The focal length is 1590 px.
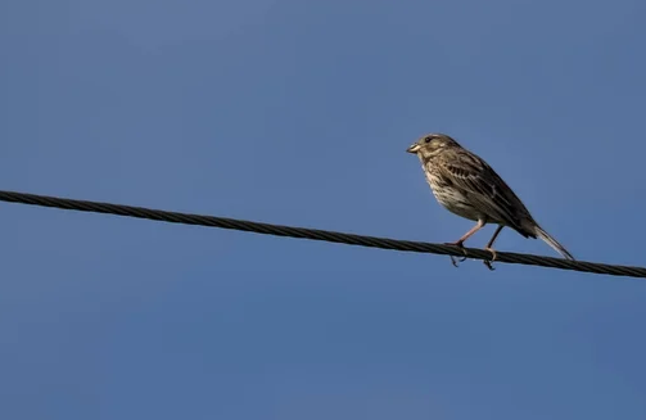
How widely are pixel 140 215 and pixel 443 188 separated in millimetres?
7627

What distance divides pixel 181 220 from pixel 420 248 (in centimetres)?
218

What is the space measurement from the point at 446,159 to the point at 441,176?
0.37 metres

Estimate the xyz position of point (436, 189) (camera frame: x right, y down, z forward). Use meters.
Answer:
(1.28, -0.23, 18.02)

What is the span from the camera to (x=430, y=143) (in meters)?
19.4

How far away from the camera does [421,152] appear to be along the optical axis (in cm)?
1932

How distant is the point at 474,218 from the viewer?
17.4m

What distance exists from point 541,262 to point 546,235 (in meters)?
3.93

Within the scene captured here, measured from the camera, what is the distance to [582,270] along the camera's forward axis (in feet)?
40.3

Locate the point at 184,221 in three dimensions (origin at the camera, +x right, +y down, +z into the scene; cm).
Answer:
(-94, 8, 1075)

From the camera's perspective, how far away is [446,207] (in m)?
17.8

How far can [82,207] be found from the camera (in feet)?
34.3

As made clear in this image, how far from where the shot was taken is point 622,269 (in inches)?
475

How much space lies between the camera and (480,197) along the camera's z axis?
17.1 metres

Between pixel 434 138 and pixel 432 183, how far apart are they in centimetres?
150

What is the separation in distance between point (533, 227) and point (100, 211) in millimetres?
7240

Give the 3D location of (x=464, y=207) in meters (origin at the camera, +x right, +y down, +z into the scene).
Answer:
(1.55, -0.03, 17.42)

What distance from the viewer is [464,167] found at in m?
17.8
